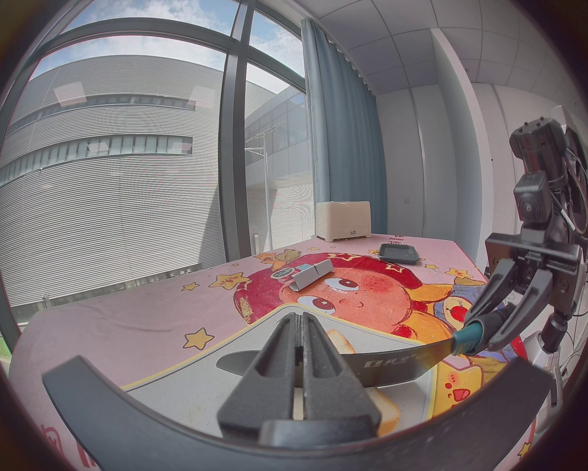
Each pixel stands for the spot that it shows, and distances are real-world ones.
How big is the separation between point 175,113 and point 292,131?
814 mm

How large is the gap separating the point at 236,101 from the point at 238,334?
947 millimetres

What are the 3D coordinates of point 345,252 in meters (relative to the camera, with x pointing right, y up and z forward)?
(0.161, -0.054, 0.480)

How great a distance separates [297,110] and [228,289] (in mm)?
1390

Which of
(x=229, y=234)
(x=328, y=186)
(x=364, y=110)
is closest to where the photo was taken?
(x=229, y=234)

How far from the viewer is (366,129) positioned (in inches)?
65.79

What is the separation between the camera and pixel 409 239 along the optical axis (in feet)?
1.962

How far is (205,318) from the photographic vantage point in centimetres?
18.8

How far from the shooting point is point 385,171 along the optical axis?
2400mm

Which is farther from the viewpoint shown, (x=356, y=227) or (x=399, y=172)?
(x=399, y=172)

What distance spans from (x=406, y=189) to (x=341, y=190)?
1.960 m

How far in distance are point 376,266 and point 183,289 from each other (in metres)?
0.424

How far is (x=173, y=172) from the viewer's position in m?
0.615

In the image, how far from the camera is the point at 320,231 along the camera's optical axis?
69.3 cm

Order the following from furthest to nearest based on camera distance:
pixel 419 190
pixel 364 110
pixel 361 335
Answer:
1. pixel 419 190
2. pixel 364 110
3. pixel 361 335

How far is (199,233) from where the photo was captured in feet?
2.472

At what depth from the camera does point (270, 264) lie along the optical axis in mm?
404

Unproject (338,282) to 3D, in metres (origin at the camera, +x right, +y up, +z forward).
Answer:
(0.085, -0.089, 0.288)

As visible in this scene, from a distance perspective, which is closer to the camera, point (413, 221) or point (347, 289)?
point (347, 289)

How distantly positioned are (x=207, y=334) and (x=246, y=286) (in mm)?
132

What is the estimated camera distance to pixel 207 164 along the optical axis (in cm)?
73.0

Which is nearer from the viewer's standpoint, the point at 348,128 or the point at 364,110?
the point at 348,128

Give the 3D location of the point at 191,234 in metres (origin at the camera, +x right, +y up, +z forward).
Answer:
(-0.513, 0.005, 0.721)
